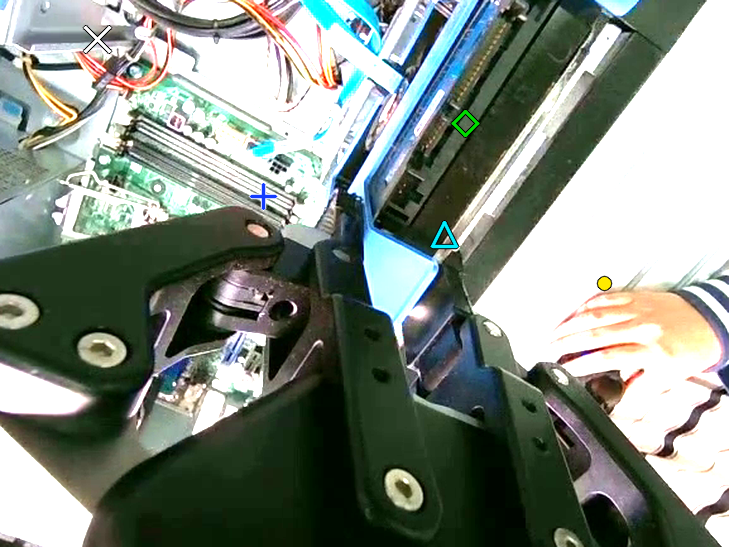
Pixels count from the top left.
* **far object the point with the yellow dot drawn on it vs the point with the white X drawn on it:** point with the yellow dot drawn on it
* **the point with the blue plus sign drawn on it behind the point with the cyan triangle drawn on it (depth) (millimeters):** 244
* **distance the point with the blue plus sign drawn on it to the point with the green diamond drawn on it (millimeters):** 277
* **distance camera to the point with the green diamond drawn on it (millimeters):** 136
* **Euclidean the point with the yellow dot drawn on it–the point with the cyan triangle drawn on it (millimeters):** 361
